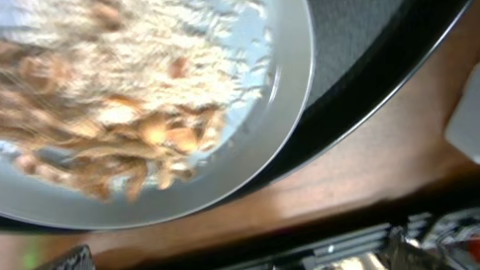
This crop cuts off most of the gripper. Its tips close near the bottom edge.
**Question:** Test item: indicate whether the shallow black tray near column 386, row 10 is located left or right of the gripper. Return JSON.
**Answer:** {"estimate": "right"}

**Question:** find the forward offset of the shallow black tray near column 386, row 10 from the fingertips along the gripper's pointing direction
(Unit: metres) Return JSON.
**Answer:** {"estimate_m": 0.111}

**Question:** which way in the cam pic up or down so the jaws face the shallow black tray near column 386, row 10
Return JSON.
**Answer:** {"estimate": "up"}

